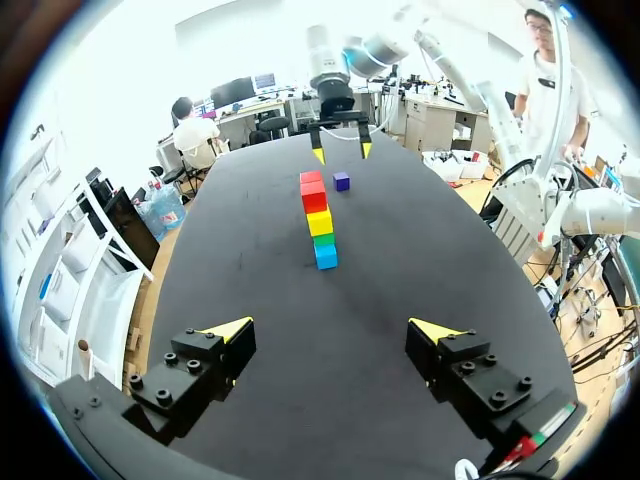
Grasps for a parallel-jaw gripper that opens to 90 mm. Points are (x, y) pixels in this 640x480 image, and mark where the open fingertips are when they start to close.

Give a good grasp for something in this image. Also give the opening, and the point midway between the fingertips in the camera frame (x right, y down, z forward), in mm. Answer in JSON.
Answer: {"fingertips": [[296, 208], [332, 201]], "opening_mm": 52, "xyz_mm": [-21, -55, 291]}

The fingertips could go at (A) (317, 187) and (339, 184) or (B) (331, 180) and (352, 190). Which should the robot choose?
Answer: B

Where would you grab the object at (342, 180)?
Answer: [[330, 187], [351, 182]]

